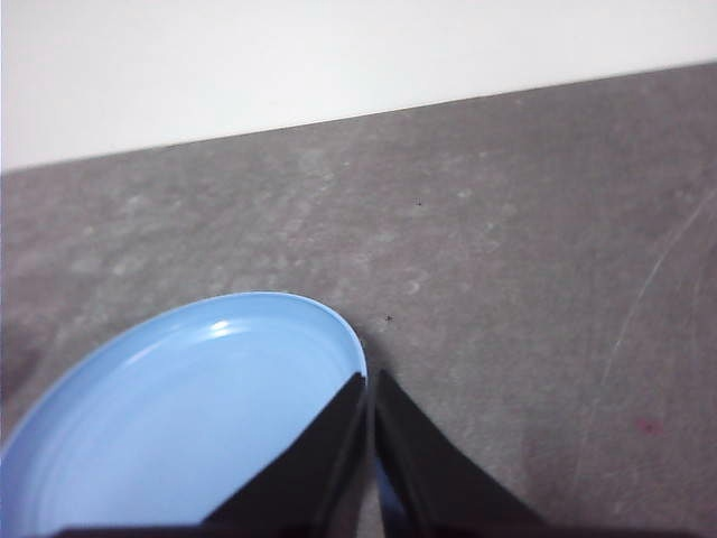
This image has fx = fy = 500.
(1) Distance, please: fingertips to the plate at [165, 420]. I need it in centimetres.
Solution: 21.1
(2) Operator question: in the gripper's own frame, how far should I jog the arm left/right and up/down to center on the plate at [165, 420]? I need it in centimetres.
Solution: 11.6 left and 11.4 down
